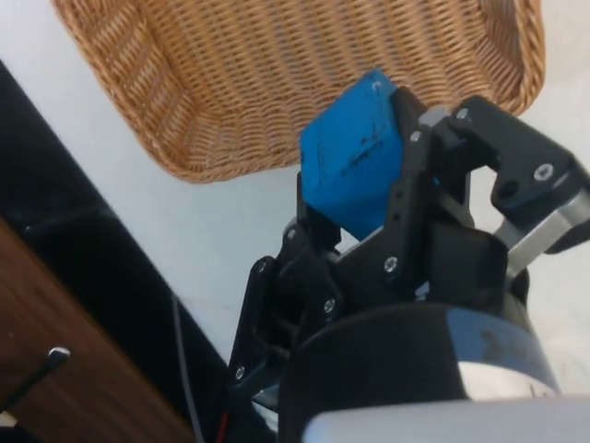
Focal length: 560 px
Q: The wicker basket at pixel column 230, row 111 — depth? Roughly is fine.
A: 48 centimetres.
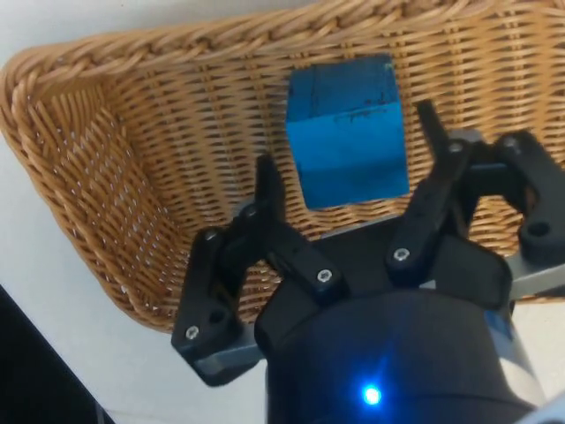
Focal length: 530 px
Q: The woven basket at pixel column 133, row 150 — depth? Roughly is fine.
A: 31 centimetres.
